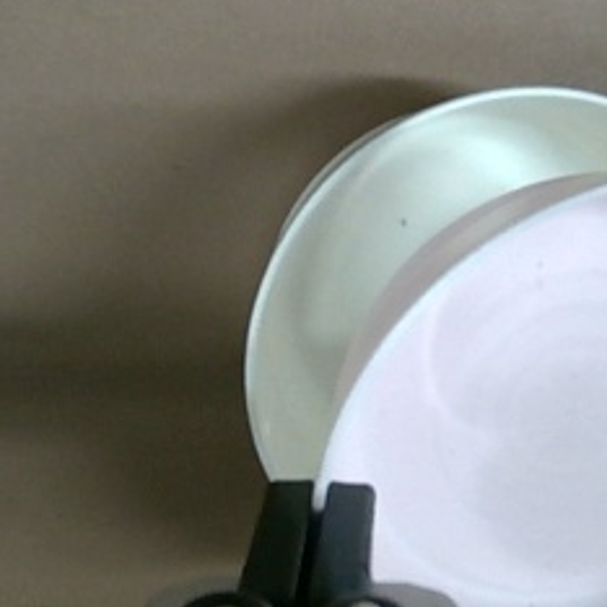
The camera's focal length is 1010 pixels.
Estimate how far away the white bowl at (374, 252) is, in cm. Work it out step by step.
Real size ≈ 10.3 cm
Opposite edges: (244, 381), (600, 96)
Size in the image = √((600 - 244)² + (381 - 96)²) = 456 px
Depth = focal length × real size / size in the image = 1010 × 10.3 / 456 = 22.8 cm
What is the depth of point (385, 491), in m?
0.200
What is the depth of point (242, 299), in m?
0.239
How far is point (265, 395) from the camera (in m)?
0.223
